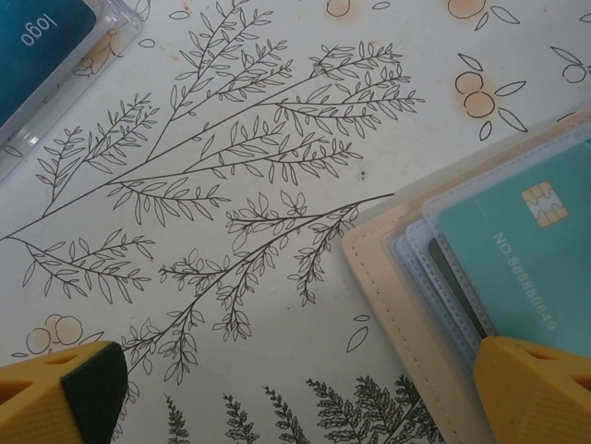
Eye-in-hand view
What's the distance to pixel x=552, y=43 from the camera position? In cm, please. I'd say 11.8 cm.
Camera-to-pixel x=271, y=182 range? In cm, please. 11.8 cm.
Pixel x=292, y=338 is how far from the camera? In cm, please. Close to 11.0 cm.
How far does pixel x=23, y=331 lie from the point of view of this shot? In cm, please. About 11.8 cm from the camera.
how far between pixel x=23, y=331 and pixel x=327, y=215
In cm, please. The distance is about 10.6 cm.
